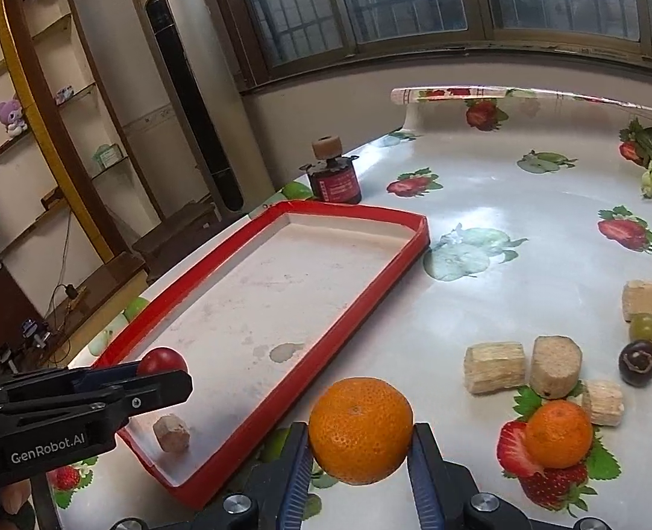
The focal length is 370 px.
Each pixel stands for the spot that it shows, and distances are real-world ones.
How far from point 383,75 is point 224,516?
167.7cm

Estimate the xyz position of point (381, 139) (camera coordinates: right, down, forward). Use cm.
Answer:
(9.1, -22.3, 62.3)

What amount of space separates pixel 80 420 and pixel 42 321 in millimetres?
2136

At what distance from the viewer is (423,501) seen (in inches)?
3.09

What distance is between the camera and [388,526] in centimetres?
15.1

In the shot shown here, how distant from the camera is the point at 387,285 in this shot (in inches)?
11.42

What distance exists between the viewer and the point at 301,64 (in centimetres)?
184.1

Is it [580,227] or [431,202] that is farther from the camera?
[431,202]

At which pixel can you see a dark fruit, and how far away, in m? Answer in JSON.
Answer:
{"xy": [639, 362], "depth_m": 0.152}

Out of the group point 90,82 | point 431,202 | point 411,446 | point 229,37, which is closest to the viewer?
point 411,446

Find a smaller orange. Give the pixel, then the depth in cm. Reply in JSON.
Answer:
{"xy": [559, 434], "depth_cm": 13.8}

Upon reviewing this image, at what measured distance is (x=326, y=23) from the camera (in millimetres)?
1693

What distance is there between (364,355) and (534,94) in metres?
0.469

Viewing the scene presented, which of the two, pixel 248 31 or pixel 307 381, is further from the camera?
pixel 248 31

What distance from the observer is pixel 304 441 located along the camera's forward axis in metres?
0.101

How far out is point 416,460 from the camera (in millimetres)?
92

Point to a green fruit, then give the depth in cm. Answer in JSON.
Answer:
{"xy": [645, 327], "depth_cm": 17.0}

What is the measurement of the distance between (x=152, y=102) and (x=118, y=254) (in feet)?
3.004

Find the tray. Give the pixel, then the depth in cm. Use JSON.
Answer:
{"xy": [378, 291], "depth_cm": 28.0}

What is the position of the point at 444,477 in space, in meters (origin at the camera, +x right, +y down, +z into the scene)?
(0.028, 0.050, 0.075)

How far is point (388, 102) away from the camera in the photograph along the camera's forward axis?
1532mm
